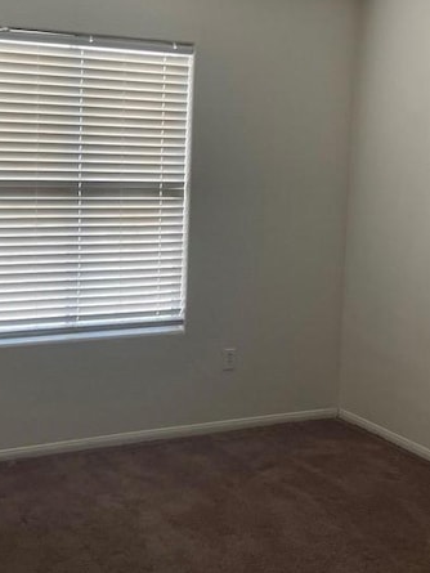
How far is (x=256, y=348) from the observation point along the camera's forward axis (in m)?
4.80

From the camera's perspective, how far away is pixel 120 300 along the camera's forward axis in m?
4.38

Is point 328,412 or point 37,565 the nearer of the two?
point 37,565

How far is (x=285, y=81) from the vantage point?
464 centimetres

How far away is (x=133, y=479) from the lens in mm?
3947

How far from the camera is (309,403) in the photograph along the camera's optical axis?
5.06m

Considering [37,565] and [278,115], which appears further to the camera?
[278,115]

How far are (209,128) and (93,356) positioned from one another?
1429 mm

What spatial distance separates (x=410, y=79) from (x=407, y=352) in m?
1.54

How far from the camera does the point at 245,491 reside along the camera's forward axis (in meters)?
3.92

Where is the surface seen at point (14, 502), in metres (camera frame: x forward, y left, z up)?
(3.60, 0.92, -0.99)

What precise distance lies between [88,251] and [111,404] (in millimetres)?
859

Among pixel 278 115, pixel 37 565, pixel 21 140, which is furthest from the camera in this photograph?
pixel 278 115

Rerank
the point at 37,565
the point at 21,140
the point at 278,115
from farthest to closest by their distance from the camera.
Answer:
the point at 278,115, the point at 21,140, the point at 37,565

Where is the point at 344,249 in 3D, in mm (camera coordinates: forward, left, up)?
(5019, -800, 237)

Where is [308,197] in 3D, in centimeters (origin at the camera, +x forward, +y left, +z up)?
(483, -56, 54)

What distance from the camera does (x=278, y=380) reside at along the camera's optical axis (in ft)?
16.1

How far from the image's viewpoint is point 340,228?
499cm

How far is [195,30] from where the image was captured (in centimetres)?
431

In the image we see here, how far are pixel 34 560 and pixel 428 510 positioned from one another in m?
1.84

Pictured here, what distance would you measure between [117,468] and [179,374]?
711mm

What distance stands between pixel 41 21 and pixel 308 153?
5.85 ft

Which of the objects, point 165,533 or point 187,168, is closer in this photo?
point 165,533
